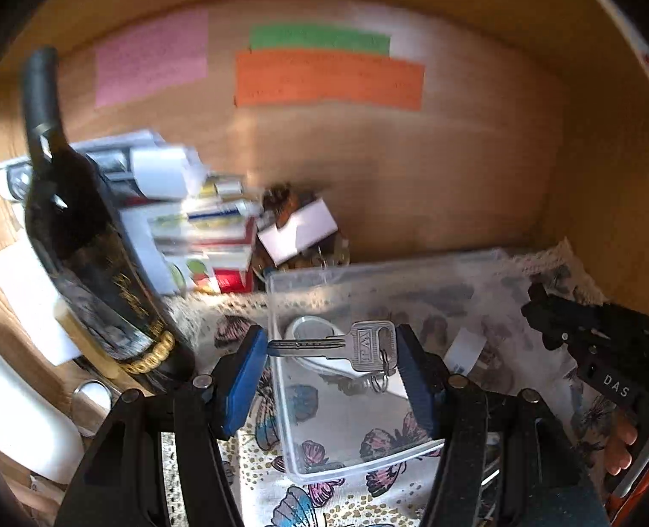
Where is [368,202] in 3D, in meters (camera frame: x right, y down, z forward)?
(0.056, -0.078, 0.322)

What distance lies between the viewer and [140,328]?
14.6 centimetres

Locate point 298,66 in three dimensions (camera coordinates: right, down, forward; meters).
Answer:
(-0.027, -0.198, 0.208)

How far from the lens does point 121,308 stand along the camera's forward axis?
130mm

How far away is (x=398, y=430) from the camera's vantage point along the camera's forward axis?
17.2 centimetres

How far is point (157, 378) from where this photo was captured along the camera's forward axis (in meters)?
0.173

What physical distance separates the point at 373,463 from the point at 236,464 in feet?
0.379

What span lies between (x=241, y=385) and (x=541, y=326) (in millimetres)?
191

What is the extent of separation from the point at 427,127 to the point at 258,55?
0.208m

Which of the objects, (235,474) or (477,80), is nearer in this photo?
(235,474)

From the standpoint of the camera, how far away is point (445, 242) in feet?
1.254

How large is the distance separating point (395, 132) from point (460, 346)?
23.9cm

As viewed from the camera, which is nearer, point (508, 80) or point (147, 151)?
point (147, 151)

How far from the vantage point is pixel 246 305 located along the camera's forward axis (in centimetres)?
23.9

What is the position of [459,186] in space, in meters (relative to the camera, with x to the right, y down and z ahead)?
(0.191, -0.109, 0.325)

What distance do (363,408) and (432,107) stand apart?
326 millimetres

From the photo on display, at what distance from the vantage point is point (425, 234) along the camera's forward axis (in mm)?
367

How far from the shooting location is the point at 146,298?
0.155 metres

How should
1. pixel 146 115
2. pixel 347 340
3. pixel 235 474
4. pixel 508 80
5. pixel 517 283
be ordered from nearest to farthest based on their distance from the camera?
pixel 347 340
pixel 235 474
pixel 146 115
pixel 508 80
pixel 517 283

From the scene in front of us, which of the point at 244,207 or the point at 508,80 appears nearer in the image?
the point at 244,207

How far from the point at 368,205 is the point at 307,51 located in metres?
0.201

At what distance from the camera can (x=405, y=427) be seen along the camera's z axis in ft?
0.572

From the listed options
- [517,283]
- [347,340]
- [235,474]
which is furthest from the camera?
[517,283]
